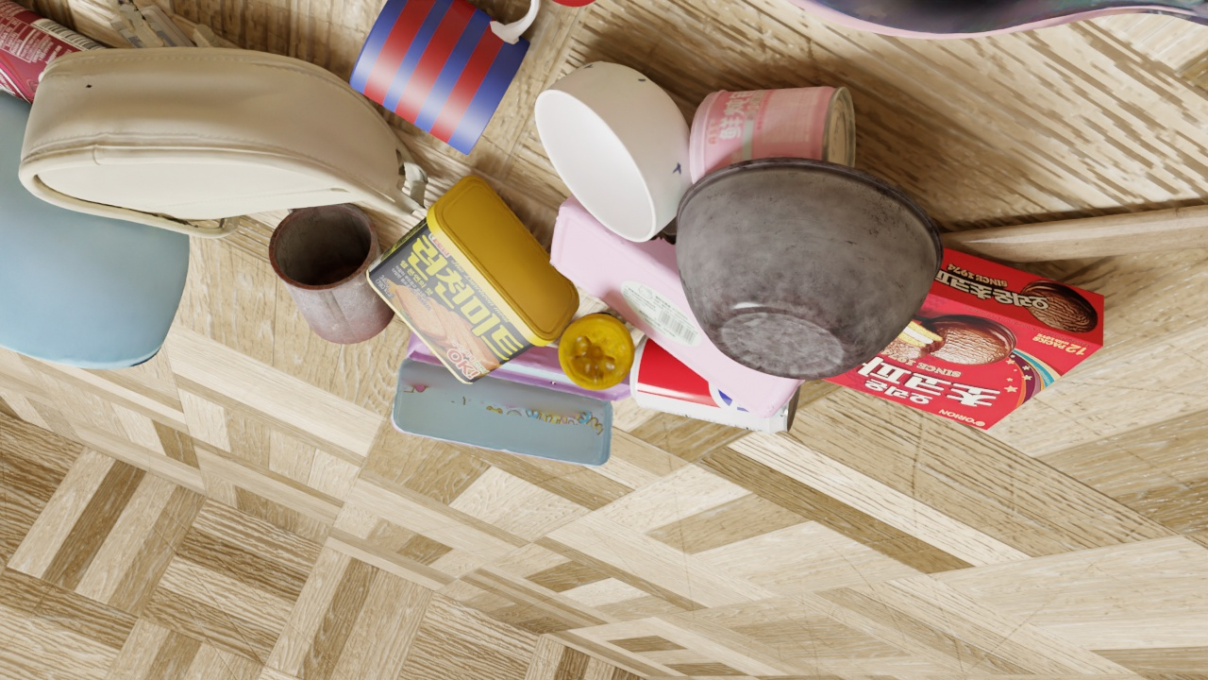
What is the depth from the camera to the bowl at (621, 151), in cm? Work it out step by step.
Opposite edges: (565, 75), (675, 217)
Real size across the line of sight ≈ 10.5 cm
Apparent size = √((675 - 565)² + (217 - 75)²) = 180 px
Focal length ≈ 870 px
Depth = focal length · real size / apparent size = 870 · 10.5 / 180 = 50.8 cm
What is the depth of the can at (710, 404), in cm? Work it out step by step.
Opposite edges: (631, 367), (791, 426)
Real size across the line of sight ≈ 14.2 cm
Apparent size = √((791 - 631)² + (426 - 367)²) = 171 px
Depth = focal length · real size / apparent size = 870 · 14.2 / 171 = 72.2 cm
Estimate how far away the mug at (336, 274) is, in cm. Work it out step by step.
Opposite edges: (336, 204), (336, 343)
Real size across the line of sight ≈ 12.4 cm
Apparent size = 343 - 204 = 139 px
Depth = focal length · real size / apparent size = 870 · 12.4 / 139 = 77.6 cm
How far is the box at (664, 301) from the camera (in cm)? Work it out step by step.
Opposite edges: (557, 216), (795, 391)
Real size across the line of sight ≈ 21.1 cm
Apparent size = √((795 - 557)² + (391 - 216)²) = 295 px
Depth = focal length · real size / apparent size = 870 · 21.1 / 295 = 62.2 cm
